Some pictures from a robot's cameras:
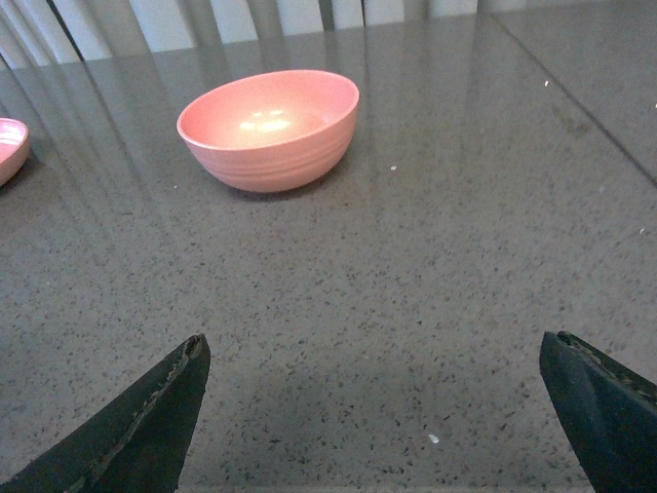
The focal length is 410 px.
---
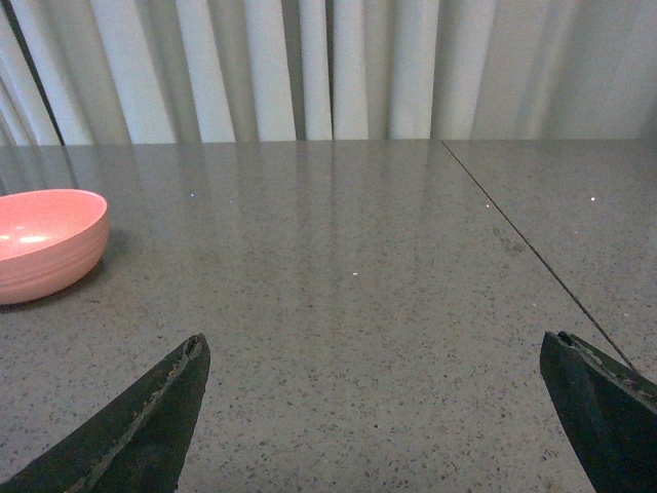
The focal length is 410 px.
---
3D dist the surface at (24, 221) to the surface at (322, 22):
463mm
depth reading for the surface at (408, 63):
639mm
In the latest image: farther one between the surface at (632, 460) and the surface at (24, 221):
The surface at (24, 221)
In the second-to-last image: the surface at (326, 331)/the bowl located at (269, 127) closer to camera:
The surface at (326, 331)
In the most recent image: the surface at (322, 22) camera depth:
588mm
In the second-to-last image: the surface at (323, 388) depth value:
187mm
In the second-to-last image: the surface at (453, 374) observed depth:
184mm
